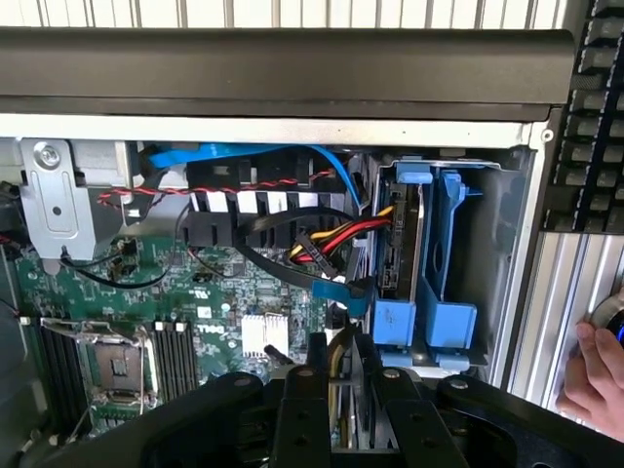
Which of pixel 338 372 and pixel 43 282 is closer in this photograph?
pixel 338 372

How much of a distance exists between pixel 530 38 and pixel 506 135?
4.0cm

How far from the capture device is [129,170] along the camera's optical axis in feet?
0.627

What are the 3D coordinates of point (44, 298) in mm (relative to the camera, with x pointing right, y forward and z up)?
(-272, 386, -62)

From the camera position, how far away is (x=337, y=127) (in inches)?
6.68

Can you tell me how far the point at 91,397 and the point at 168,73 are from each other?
393mm

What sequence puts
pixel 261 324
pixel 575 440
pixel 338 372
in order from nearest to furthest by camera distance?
1. pixel 575 440
2. pixel 338 372
3. pixel 261 324

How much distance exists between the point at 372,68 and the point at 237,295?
0.864 feet

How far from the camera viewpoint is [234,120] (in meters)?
0.172

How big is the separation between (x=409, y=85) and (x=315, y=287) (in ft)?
0.313

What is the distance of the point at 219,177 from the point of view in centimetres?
25.1

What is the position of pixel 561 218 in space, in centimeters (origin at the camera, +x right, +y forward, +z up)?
(20.9, 31.8, 1.6)

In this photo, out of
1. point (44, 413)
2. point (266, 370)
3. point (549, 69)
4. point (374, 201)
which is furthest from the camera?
point (44, 413)

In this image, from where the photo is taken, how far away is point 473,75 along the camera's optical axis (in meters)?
0.160

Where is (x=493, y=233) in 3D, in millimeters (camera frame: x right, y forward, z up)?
(105, 220, 3)

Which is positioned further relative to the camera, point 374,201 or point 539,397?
point 539,397

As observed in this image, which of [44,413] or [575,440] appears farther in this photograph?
[44,413]

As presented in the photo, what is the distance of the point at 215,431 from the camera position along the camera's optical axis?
0.089 meters

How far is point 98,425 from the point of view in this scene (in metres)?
0.427

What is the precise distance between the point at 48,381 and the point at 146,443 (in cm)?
43.8

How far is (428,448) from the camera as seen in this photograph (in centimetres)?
7.3

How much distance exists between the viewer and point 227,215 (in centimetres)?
26.6

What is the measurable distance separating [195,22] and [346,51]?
0.728ft
